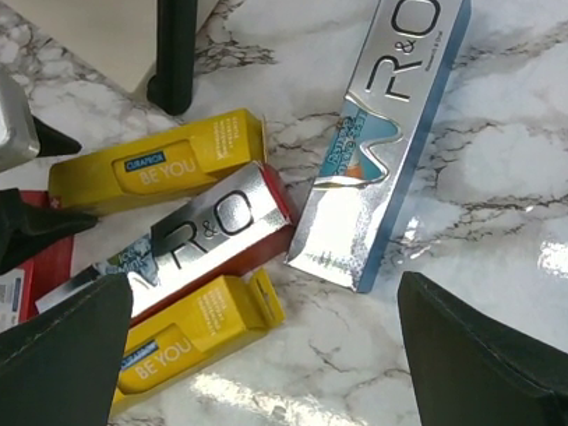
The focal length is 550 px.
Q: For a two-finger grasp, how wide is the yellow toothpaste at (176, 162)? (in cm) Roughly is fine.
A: About 5 cm.
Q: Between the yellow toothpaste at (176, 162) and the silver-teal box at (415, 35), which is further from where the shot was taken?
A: The more distant is the yellow toothpaste.
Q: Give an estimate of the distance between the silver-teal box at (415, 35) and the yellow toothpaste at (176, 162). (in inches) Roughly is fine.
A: Around 7 in, point to point.
